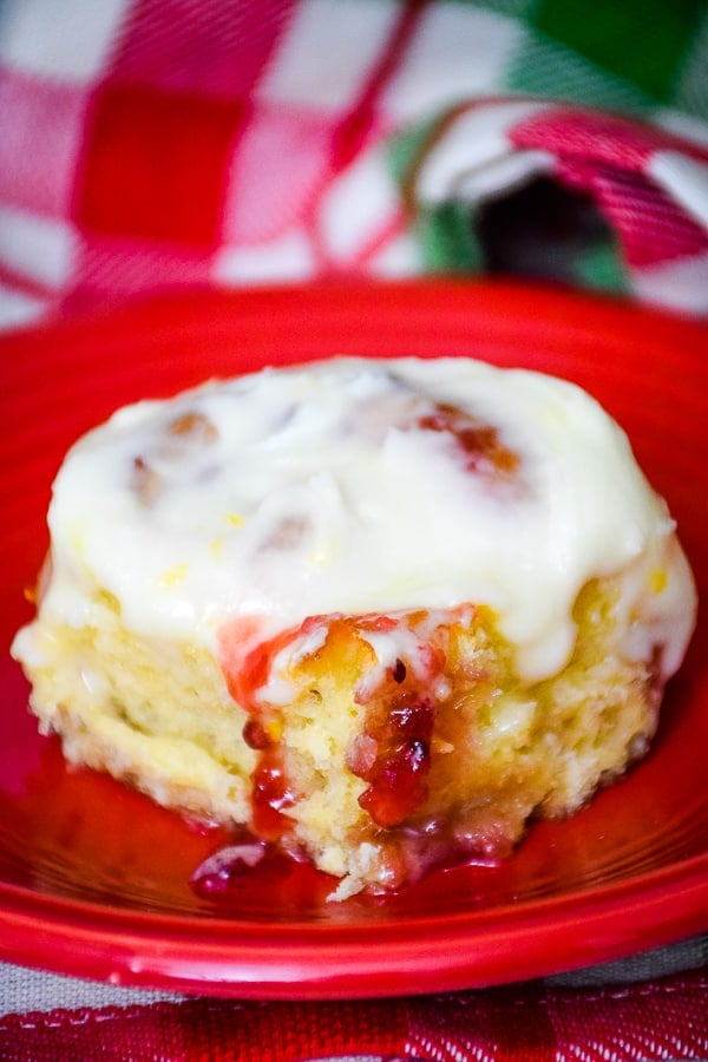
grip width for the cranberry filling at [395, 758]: 9 mm
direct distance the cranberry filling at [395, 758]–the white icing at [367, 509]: 32 mm
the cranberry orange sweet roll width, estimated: 83 mm
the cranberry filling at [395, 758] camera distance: 242 mm
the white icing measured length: 79 mm
